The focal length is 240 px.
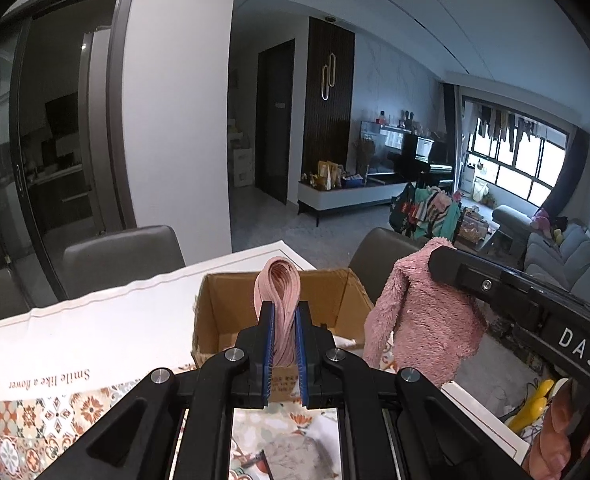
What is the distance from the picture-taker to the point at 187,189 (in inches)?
49.46

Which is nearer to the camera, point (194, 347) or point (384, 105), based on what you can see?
point (194, 347)

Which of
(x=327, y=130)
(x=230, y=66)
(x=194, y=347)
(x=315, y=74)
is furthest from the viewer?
(x=230, y=66)

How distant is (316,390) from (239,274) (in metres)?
0.30

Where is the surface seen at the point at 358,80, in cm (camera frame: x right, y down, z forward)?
(78.0, -192.1, 239.4)

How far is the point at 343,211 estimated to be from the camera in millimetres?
2683

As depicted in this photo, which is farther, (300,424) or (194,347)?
(300,424)

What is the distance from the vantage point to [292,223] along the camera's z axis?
100.08 inches

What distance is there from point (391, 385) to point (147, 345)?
0.46 m

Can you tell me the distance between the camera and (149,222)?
3.927 ft

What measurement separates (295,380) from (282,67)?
10.080 feet

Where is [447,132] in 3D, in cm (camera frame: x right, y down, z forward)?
(284.8, -200.8, 352.1)

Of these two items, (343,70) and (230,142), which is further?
(230,142)

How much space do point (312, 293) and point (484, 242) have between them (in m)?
2.03

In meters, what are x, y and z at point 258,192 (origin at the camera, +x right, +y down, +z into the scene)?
(-0.513, -0.688, 3.407)

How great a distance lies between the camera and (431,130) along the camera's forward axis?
3.56 m

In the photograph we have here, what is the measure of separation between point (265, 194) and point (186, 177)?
6.949 ft

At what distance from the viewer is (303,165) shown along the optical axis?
8.302 feet

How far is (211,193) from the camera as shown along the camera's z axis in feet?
4.45

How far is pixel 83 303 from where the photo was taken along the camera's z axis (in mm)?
410

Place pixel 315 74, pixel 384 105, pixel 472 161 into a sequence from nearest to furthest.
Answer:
pixel 315 74 < pixel 384 105 < pixel 472 161

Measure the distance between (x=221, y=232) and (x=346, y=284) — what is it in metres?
1.26

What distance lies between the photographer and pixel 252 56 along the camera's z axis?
2.75 m
